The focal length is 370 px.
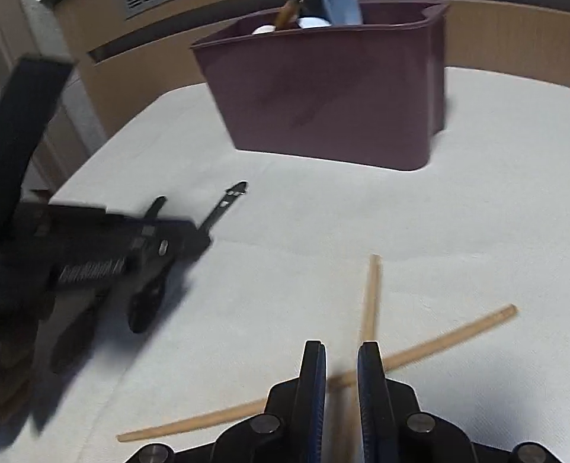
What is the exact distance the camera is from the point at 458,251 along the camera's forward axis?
0.593 feet

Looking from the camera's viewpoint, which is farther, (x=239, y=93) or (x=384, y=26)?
(x=239, y=93)

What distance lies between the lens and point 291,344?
17.0 cm

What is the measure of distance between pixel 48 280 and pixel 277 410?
0.341 ft

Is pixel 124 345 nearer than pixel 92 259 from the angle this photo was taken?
No

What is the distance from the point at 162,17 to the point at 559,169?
0.53m

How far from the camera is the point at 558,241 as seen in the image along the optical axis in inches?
6.45

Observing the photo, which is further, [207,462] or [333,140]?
[333,140]

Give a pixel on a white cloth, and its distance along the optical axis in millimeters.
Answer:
(520, 225), 180 millimeters

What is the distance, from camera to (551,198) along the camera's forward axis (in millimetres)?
187

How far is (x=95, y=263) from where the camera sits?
0.14 meters

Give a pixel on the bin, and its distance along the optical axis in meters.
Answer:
[336, 95], 0.226 meters

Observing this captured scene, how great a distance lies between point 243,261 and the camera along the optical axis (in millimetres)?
220

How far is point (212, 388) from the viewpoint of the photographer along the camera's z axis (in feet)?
0.54

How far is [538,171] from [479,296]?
12.1 centimetres

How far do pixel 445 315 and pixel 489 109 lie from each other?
0.718 feet

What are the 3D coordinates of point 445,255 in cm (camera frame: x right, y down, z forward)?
(8.5, 1.2, 18.1)

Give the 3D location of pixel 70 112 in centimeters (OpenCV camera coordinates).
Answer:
(-43.5, -24.1, 61.2)

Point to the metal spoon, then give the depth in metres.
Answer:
(227, 201), 0.269 metres

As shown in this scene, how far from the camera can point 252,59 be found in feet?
0.78
